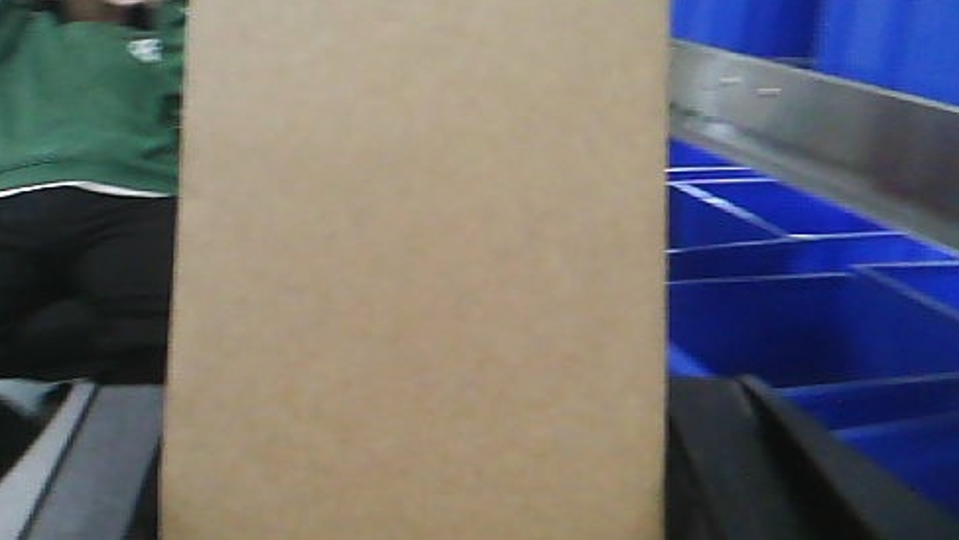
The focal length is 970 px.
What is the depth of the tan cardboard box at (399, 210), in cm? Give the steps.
Physical span ≈ 4.5 cm
Edge pixels: (182, 208), (665, 213)
Span in the image = √((665 − 182)² + (213 − 208)²) = 483 px
Depth = focal length × physical span ÷ span in the image = 970 × 4.5 ÷ 483 = 9.0 cm
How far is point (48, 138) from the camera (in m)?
1.691
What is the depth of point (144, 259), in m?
1.458
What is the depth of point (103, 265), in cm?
147.9
